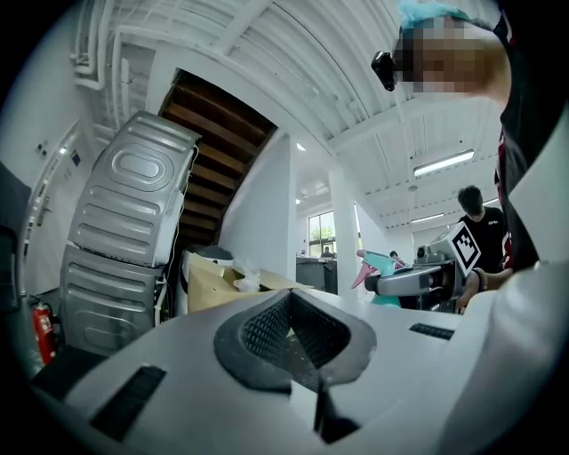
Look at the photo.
> How much farther than the point at x=301, y=143 is the point at x=372, y=232 from the camera (meters)? Round it. Digits only.
3.4
> Which is closer to where the photo was taken from, the point at x=260, y=252 or the point at x=361, y=168?
point at x=260, y=252
> The point at x=276, y=155 is how far from the camera (meters)? Round it. Digits only.
1.5
> Q: distance between the point at x=260, y=252 and the point at x=228, y=176 (meters)? Round it. Digits only.
1.2
